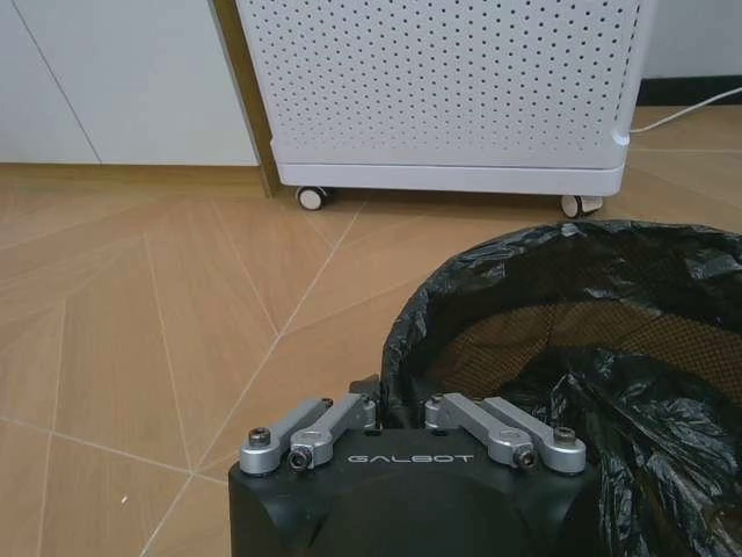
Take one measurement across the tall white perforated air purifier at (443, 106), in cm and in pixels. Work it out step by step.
Actual size ≈ 53.6 cm
Endpoints: (267, 106), (633, 106)
Size in pixels = 633 − 267 = 366 px
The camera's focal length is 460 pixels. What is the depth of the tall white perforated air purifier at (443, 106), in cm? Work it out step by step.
Depth = focal length × actual size ÷ size in pixels = 460 × 53.6 ÷ 366 = 67.4 cm
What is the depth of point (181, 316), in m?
0.67
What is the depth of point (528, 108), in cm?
61.9
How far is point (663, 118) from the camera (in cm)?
96.7
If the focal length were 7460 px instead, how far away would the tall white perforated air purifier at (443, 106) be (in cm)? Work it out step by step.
Depth = focal length × actual size ÷ size in pixels = 7460 × 53.6 ÷ 366 = 1092.5 cm
